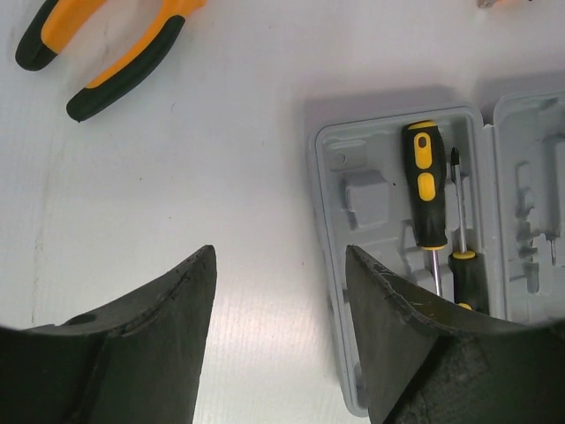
How far back from the lens is the spot at (420,305)?
(A) 55 mm (B) 37 mm (C) 83 mm (D) 24 mm
(C)
When you look at this photo, can you tell me which of the two, the spot at (370,345) or the spot at (230,263), is positioned farther away from the camera that took it?
(A) the spot at (370,345) (B) the spot at (230,263)
(B)
Which of the spot at (504,77) and the spot at (151,329) is the camera farther from?
(A) the spot at (151,329) (B) the spot at (504,77)
(B)
What's the straight distance from the spot at (420,305) over to the spot at (151,329)?
(A) 291 mm (B) 176 mm (C) 106 mm (D) 64 mm
(D)
What depth does the camera see the spot at (371,31) at?
(A) 83 mm (B) 228 mm (C) 138 mm (D) 376 mm
(B)
In this picture, how far from the camera is the spot at (71,309)?
(A) 330 mm (B) 211 mm
(B)
